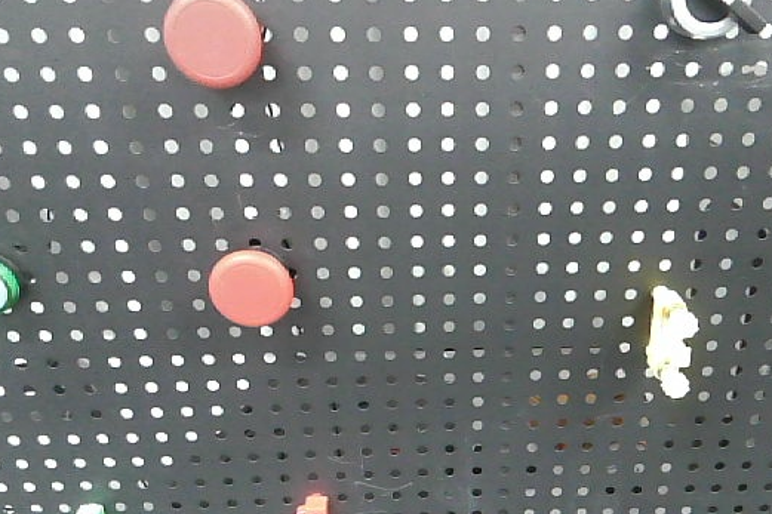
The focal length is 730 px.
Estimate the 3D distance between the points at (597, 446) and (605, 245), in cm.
12.1
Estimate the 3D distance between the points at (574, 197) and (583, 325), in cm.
6.9
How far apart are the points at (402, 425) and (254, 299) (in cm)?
11.4
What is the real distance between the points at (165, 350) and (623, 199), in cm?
24.7
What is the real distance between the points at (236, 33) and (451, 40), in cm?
9.1
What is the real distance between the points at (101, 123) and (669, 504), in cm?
36.7
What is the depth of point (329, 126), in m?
0.336
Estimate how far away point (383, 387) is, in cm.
39.8
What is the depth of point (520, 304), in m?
0.380
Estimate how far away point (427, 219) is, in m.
0.358
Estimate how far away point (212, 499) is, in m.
0.426
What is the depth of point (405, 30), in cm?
31.9
